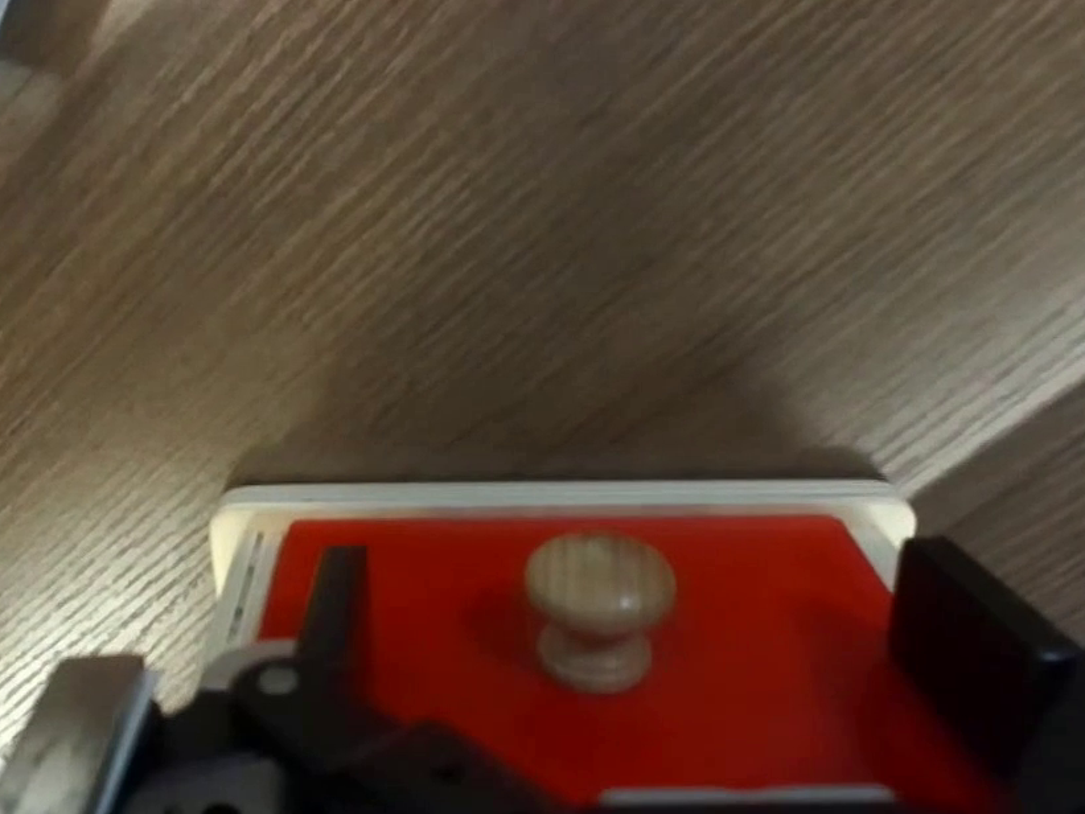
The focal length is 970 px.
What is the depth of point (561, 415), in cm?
20.6
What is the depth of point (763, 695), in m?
0.155
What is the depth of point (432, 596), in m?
0.177
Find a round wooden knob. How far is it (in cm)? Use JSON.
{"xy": [598, 575], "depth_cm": 15.4}
